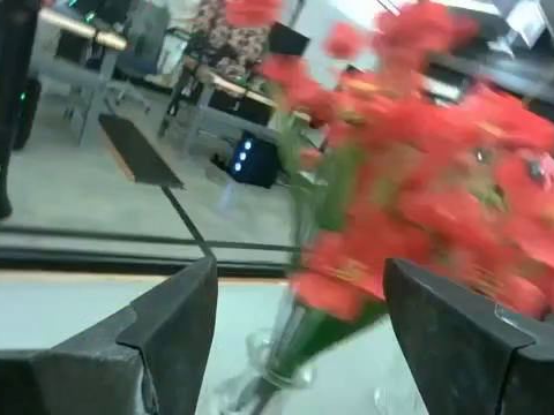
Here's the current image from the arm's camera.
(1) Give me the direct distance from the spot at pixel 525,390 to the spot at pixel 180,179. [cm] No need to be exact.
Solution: I get 317cm.
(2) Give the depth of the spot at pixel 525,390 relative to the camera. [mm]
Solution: I'd estimate 56mm.
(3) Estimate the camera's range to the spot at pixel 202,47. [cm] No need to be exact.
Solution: About 348cm from the camera.
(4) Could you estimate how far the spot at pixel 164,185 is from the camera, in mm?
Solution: About 2868mm.
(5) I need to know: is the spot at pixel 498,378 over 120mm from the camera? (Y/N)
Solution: N.
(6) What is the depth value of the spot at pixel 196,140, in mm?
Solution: It's 3716mm away.
